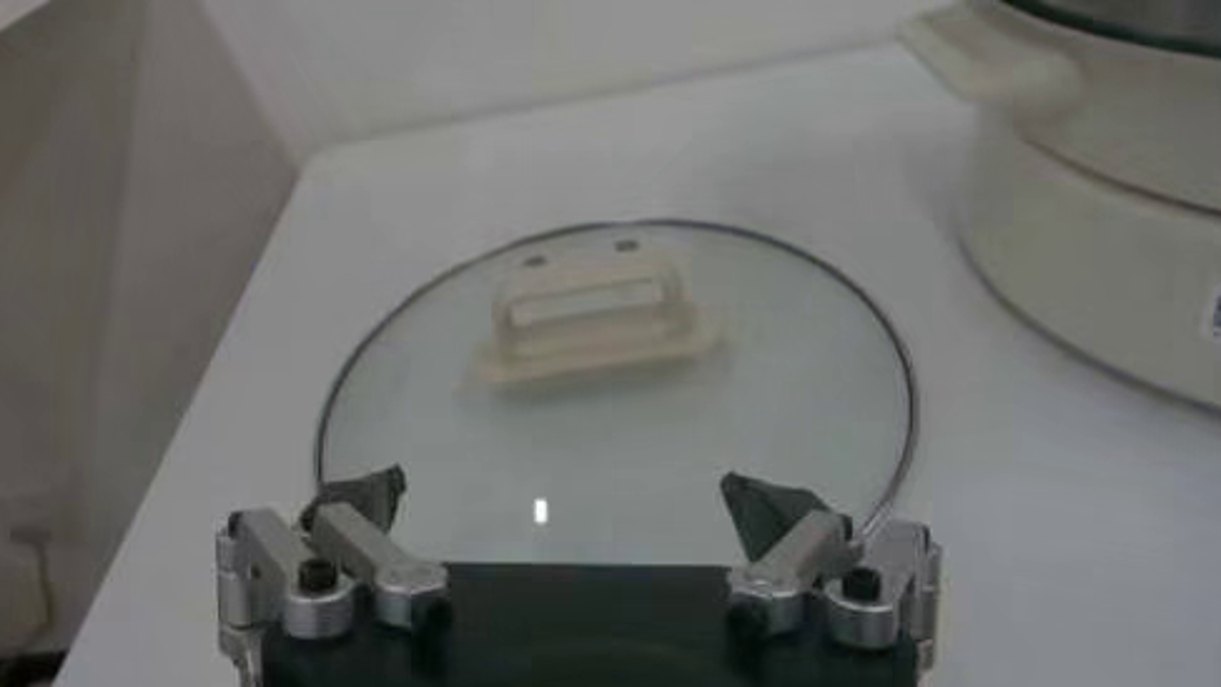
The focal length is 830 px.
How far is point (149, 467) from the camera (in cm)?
94.6
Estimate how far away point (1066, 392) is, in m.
0.34
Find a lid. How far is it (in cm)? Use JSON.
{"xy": [628, 359], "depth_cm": 37.2}
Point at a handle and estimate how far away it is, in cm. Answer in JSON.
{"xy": [991, 63], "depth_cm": 31.5}
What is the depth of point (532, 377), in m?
0.38
